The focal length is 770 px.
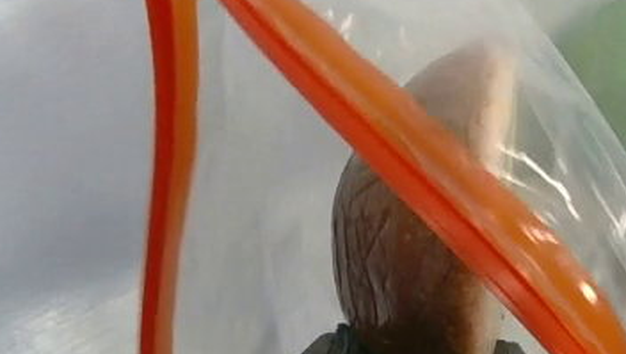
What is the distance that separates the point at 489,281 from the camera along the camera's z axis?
0.385ft

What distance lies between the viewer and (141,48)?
0.228 m

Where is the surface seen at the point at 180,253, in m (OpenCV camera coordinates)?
(-0.038, 0.023, 0.239)

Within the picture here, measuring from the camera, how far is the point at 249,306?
0.817 feet

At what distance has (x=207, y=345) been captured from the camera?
24.6 centimetres

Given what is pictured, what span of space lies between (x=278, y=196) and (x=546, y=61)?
0.108 meters

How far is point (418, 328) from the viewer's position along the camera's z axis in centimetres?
12.4

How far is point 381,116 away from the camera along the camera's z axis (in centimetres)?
11.9

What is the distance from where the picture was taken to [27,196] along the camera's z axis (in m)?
0.223

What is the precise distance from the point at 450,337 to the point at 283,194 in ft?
0.430

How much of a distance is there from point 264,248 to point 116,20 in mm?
77

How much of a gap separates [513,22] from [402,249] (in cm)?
16.4

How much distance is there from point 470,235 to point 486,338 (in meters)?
0.020

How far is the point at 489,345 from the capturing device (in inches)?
4.89

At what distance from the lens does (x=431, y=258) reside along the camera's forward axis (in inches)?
4.86

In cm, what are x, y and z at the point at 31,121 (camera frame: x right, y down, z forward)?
(-7.2, -1.3, 22.0)

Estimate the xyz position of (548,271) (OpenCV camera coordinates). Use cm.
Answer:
(3.7, 1.5, 11.6)

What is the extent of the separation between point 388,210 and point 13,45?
0.426ft
